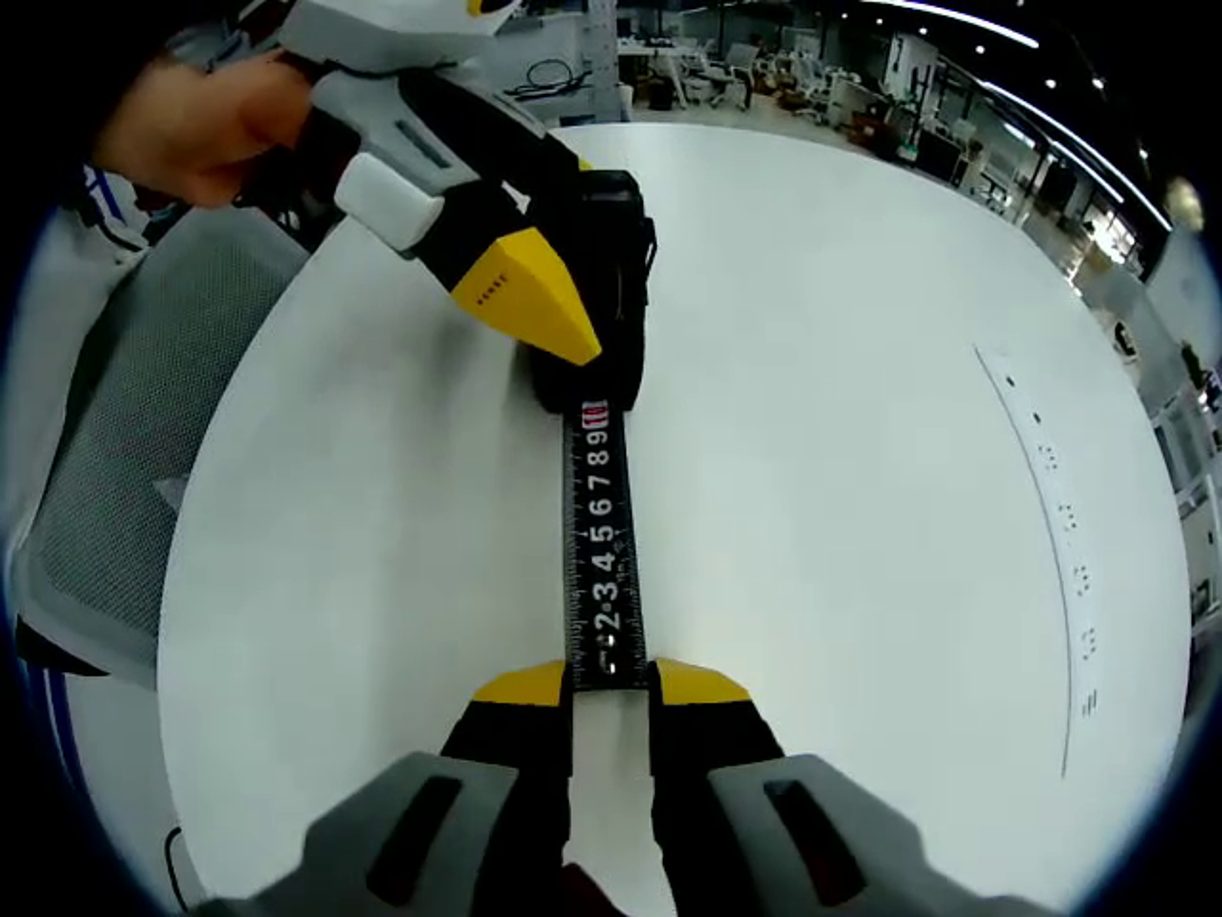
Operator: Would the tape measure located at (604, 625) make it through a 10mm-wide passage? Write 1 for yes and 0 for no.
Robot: 0
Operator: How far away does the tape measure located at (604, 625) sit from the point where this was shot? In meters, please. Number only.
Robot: 0.117
